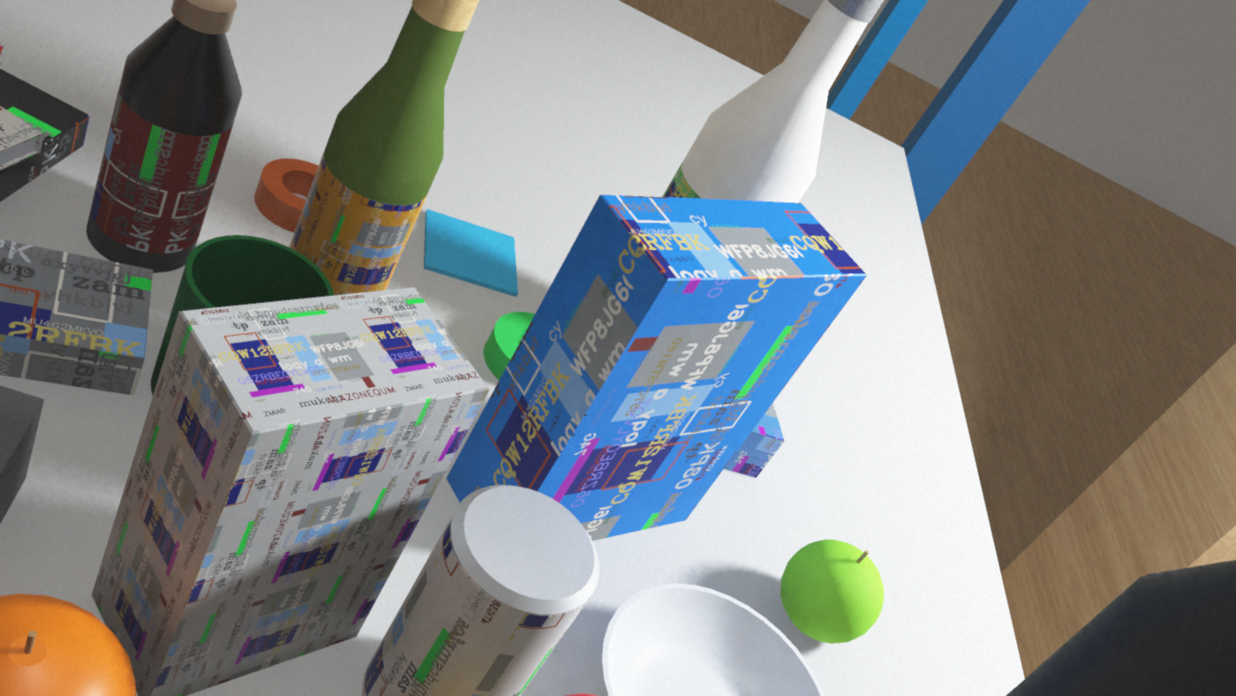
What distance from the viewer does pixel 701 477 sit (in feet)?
2.24

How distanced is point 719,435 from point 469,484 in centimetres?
14.3

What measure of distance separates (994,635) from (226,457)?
0.56 m

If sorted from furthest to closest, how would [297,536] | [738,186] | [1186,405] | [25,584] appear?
[1186,405]
[738,186]
[25,584]
[297,536]

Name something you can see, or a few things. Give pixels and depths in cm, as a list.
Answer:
- box (278, 481): 41.4 cm
- can (488, 599): 45.1 cm

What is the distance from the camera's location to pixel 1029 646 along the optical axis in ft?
6.37

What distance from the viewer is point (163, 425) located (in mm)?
432

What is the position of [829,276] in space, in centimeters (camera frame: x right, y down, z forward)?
(10.7, -3.6, 58.6)

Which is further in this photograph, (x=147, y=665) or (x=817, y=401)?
(x=817, y=401)

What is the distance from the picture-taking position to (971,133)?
8.914ft

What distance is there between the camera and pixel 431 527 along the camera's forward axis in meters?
0.62

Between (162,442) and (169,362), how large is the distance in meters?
0.03

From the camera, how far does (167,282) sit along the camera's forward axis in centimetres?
66.9

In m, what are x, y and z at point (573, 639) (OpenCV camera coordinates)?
(-0.023, 0.153, 0.609)

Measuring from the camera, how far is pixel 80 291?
0.59 meters

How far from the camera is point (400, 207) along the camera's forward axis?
2.049ft

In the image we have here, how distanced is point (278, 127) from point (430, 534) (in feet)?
1.21

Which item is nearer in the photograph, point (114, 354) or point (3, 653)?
point (3, 653)
